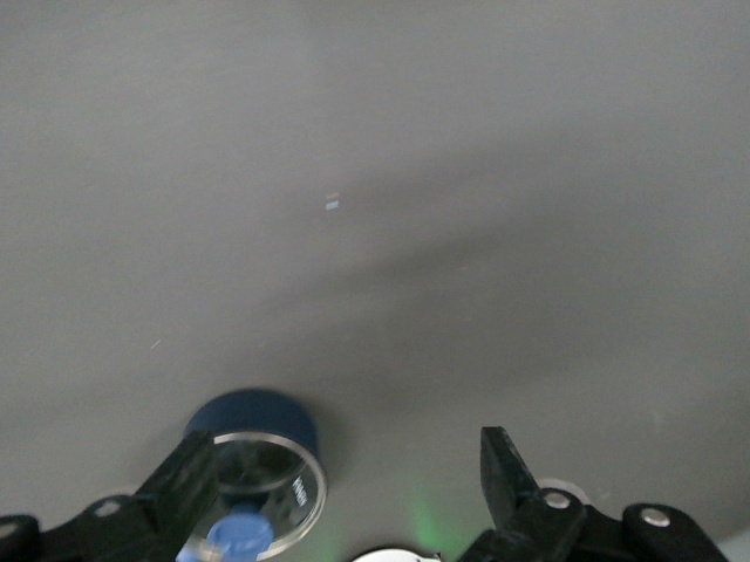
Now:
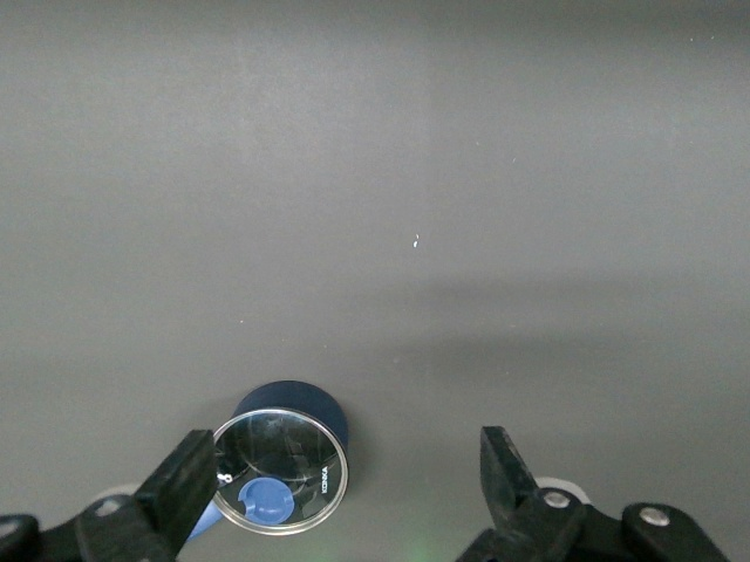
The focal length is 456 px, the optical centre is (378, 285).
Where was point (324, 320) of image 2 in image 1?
[251, 317]
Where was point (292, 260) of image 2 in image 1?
[192, 260]
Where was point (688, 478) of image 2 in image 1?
[667, 370]
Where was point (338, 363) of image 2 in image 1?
[282, 359]
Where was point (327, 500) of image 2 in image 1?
[308, 509]
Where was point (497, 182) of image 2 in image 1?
[409, 108]
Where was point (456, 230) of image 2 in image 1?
[375, 177]
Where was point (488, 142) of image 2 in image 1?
[387, 60]
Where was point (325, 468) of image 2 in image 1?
[296, 481]
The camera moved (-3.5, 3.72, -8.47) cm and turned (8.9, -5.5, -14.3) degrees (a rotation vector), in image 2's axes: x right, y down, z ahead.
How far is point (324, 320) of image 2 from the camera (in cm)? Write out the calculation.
Match in image 1: (251, 317)
Lens distortion: small
With the camera's turn undone = (251, 317) rotated by (-8.9, 5.5, 14.3) degrees = (282, 360)
Shift in x = 282 - 324 = -42 px
Pixels from centre = 282 - 378 = -96 px
Depth = (focal length · move right - pixels from centre · move ahead) / shift = (456 · (-3.5) - (-96) · (-8.47)) / (-42) = (-1596 - 813.12) / (-42) = -2409.12 / (-42) = 57.4 cm
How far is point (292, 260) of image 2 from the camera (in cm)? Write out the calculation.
Match in image 1: (192, 260)
Lens distortion: small
With the camera's turn undone = (192, 260) rotated by (-8.9, 5.5, 14.3) degrees = (244, 292)
Shift in x = 244 - 292 = -48 px
Pixels from centre = 244 - 378 = -134 px
Depth = (focal length · move right - pixels from centre · move ahead) / shift = (456 · (-3.5) - (-134) · (-8.47)) / (-48) = (-1596 - 1134.98) / (-48) = -2730.98 / (-48) = 56.9 cm
